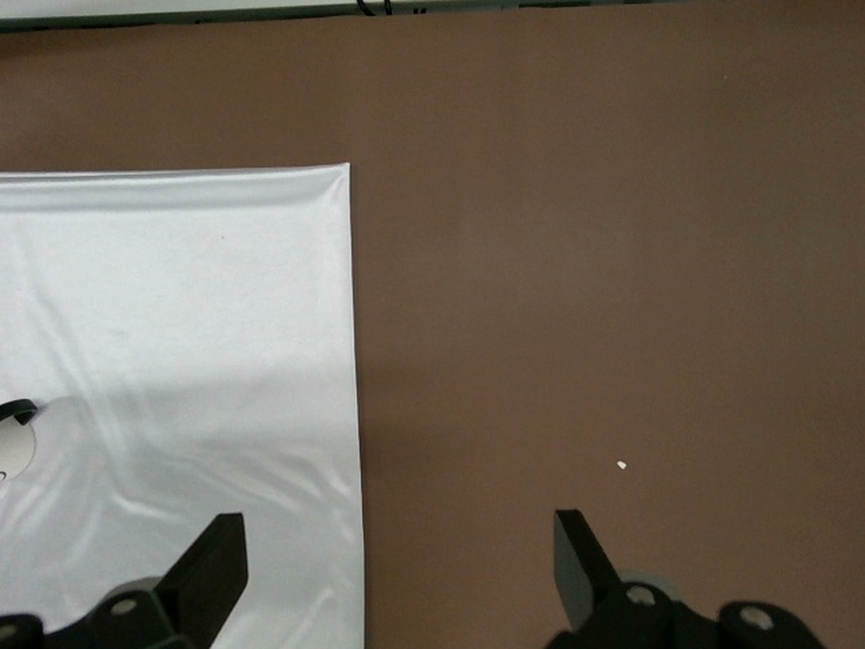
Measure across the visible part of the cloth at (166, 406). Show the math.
Physical size ≈ 36.9 cm
Edge pixels: (42, 406), (356, 406)
Apparent size = 356 − 42 = 314 px
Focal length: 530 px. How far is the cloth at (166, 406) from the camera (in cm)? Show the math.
Distance = focal length × physical size / apparent size = 530 × 36.9 / 314 = 62.3 cm
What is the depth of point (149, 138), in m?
0.60
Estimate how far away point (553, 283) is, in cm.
59.9
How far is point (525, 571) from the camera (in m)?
0.61
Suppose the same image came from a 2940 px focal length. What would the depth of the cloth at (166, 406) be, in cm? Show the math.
Distance = focal length × physical size / apparent size = 2940 × 36.9 / 314 = 345.5 cm
